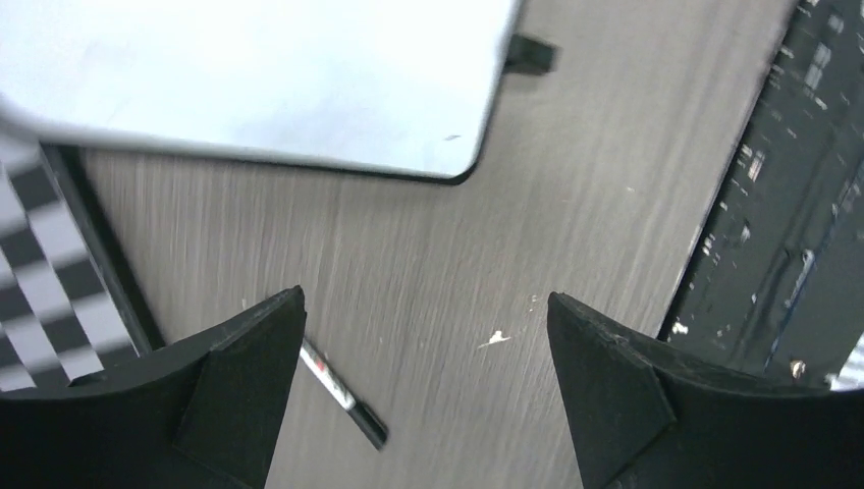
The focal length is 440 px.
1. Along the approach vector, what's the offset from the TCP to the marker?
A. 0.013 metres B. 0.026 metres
B.
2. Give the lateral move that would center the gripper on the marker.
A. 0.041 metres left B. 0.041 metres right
A.
